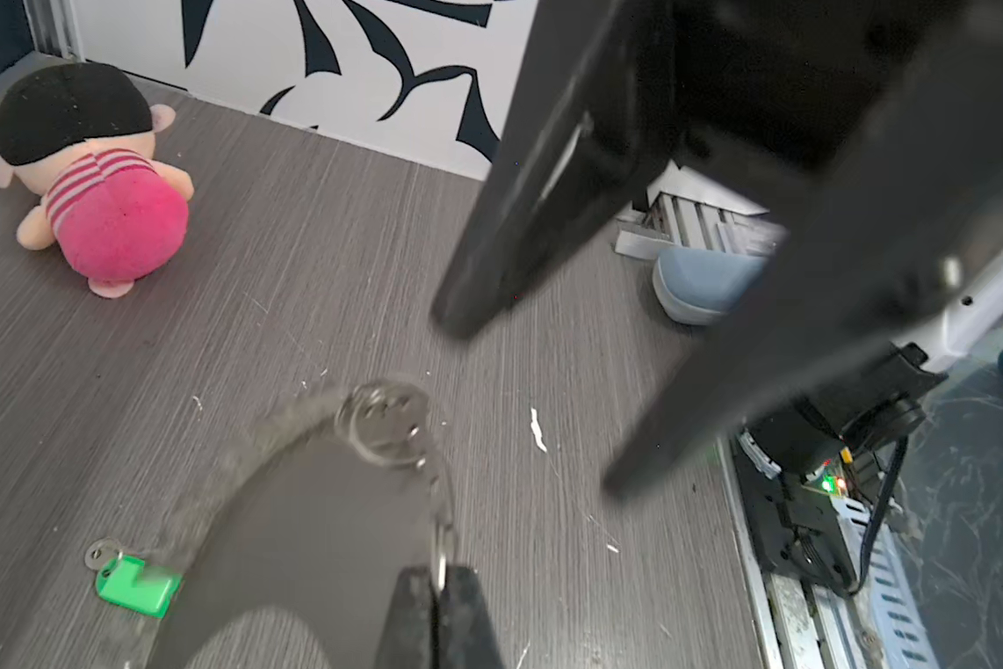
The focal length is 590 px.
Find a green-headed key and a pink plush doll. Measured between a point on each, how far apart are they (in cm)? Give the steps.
Green-headed key: at (135, 583), depth ~ 32.3 cm
Pink plush doll: at (106, 202), depth ~ 42.4 cm
Difference across the image ~ 21.8 cm
Depth difference = 42.4 - 32.3 = 10.1 cm
Distance = sqrt(difference across the image**2 + depth difference**2) = sqrt(21.8**2 + 10.1**2) = 24.0 cm
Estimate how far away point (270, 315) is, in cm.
47.2
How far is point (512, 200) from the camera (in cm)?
10.6
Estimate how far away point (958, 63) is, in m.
0.076
